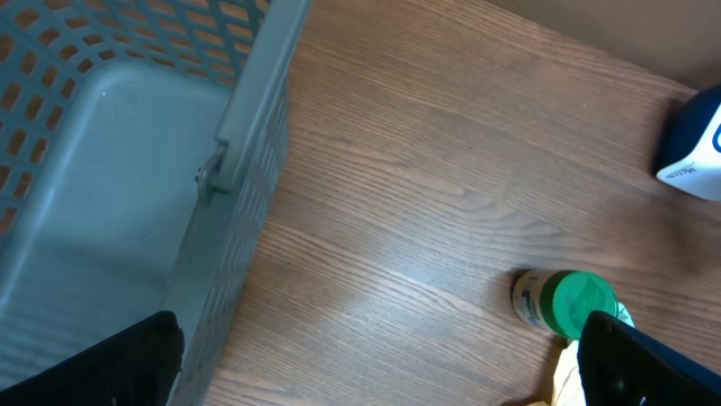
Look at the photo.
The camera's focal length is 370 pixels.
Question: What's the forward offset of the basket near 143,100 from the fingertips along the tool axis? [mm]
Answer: 358 millimeters

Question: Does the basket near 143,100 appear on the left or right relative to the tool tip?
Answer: left

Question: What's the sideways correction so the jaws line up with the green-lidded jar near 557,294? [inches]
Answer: right: 6.1 inches

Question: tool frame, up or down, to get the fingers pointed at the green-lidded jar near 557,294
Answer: down

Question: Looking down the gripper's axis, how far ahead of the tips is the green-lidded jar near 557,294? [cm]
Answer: 15.8 centimeters

